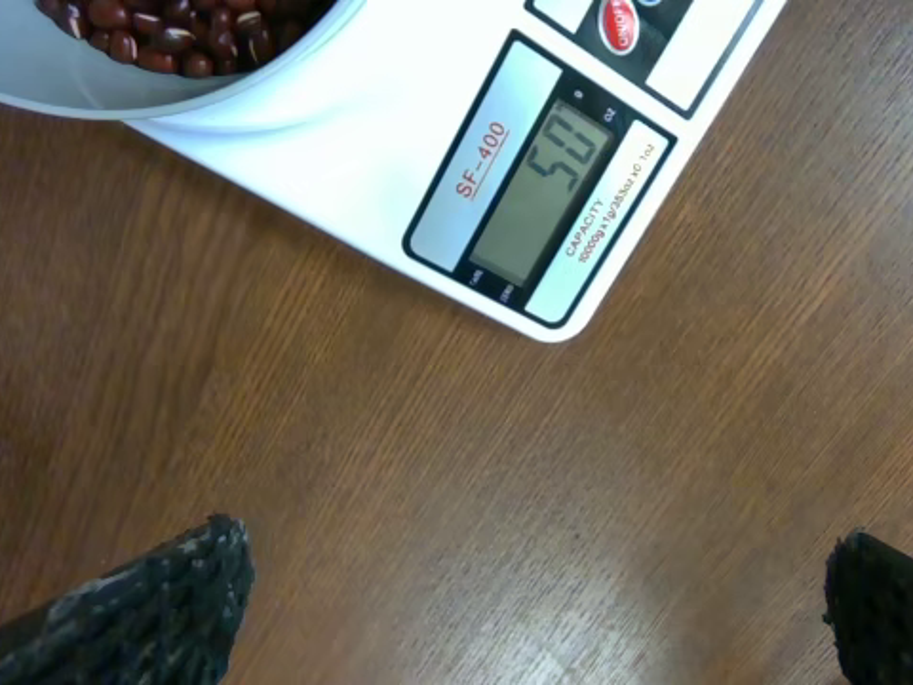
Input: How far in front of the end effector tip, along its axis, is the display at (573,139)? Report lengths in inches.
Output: 4.4
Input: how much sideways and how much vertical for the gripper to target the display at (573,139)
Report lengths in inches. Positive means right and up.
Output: (0.3, 1.8)
